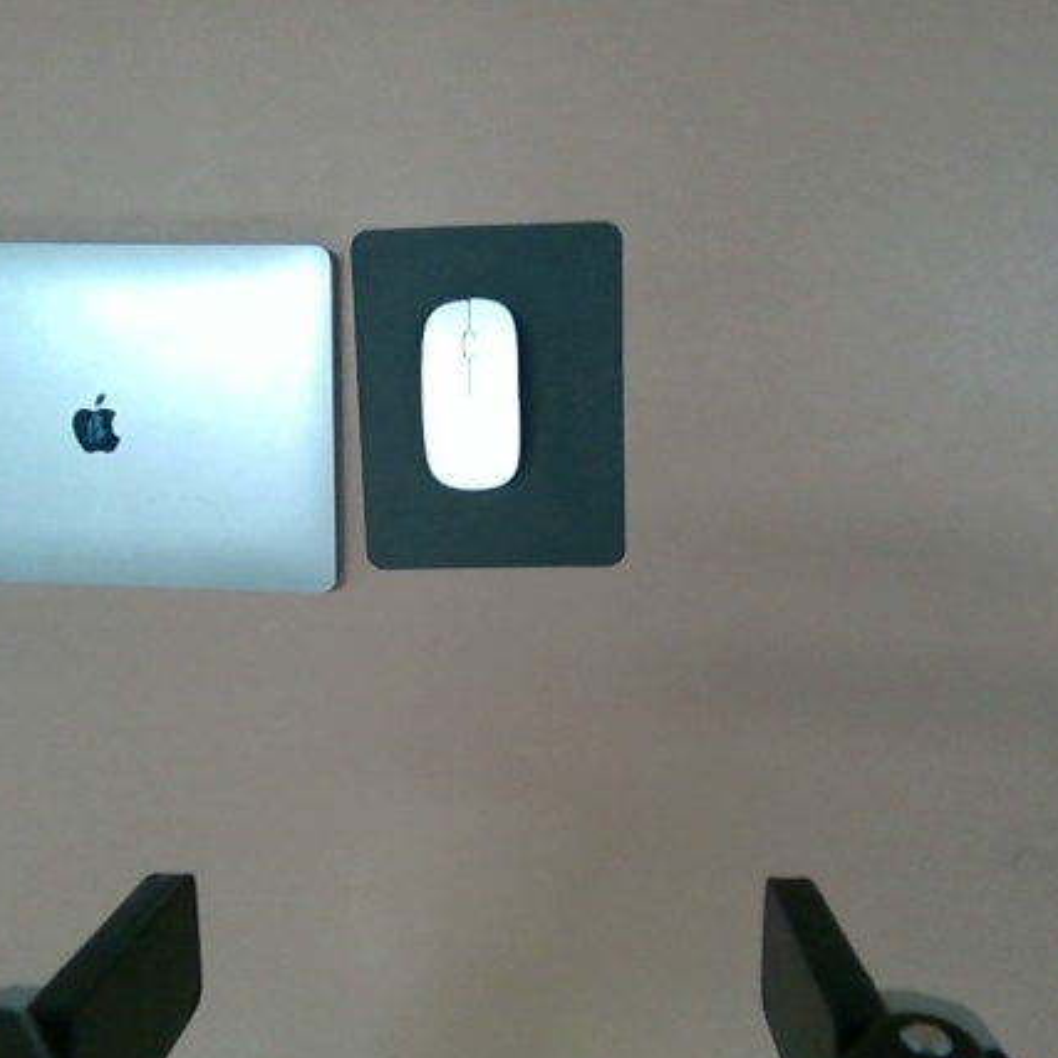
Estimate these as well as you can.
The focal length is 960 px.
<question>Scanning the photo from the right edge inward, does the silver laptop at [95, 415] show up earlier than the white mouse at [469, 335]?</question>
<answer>No.</answer>
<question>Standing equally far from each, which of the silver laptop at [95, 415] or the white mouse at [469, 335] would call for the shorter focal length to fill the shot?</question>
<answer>The silver laptop.</answer>
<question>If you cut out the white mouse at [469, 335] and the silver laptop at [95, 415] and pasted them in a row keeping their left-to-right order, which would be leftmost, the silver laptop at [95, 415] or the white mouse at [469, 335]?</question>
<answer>The silver laptop.</answer>
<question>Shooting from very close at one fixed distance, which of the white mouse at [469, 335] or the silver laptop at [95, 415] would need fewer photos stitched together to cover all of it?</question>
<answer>The white mouse.</answer>
